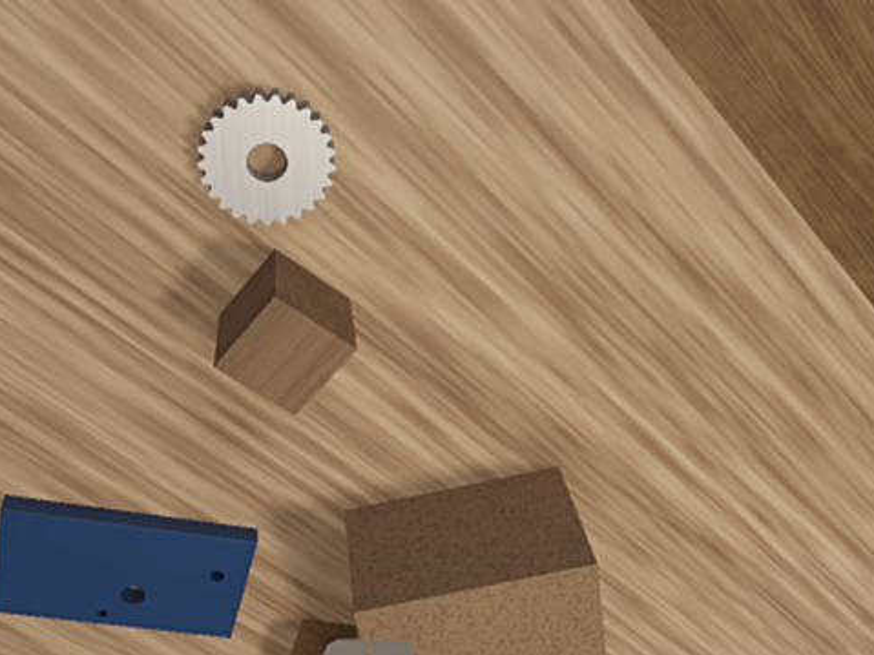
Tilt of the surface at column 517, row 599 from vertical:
90 degrees
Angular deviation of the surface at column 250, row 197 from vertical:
90 degrees
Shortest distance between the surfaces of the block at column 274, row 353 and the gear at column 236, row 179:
1.3 cm
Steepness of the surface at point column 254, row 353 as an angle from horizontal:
0 degrees
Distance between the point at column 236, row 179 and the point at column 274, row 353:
6.0 cm
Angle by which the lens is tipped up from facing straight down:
33 degrees
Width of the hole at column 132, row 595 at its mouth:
1.1 cm
